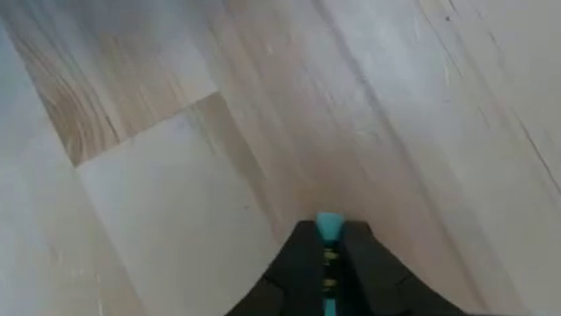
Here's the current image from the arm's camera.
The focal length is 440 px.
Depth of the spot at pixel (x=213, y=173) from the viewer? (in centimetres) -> 10.3 centimetres.
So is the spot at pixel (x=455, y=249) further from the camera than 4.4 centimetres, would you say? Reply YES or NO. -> YES.
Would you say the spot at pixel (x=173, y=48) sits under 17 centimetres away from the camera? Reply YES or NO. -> YES.
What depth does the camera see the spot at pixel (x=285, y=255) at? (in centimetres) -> 8.4 centimetres.
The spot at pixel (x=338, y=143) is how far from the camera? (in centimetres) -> 10.4 centimetres.
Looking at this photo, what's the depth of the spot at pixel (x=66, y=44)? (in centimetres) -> 10.1 centimetres.
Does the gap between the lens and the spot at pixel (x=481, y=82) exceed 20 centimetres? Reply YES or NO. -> NO.
